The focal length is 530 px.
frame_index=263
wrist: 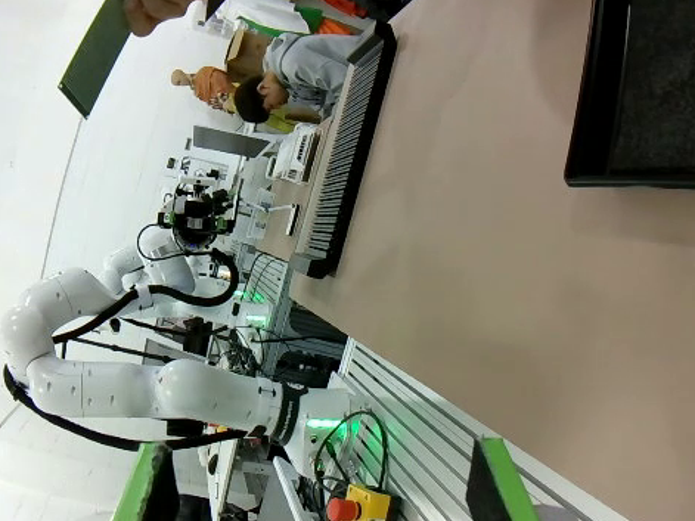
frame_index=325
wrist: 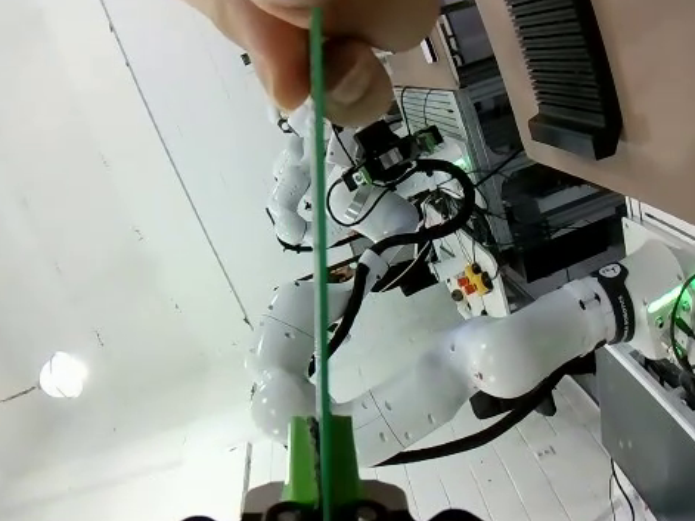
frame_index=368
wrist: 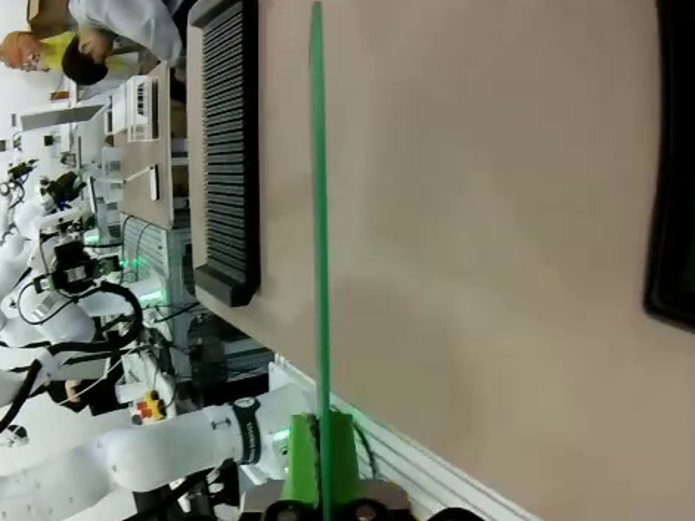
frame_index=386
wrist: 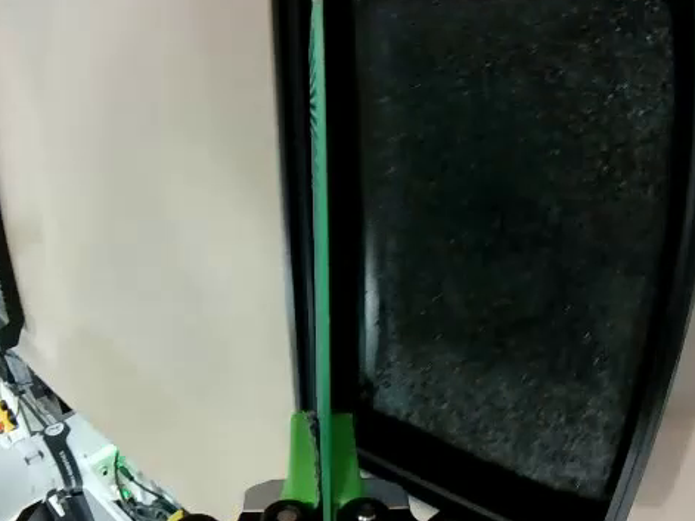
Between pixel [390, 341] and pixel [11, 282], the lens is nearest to pixel [390, 341].
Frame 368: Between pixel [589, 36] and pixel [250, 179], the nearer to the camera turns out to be pixel [589, 36].
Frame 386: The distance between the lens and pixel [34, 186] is 47 cm.
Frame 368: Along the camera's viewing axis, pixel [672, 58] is 24 cm out.
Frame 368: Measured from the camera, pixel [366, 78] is 52 cm away.
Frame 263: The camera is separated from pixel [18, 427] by 414 cm.
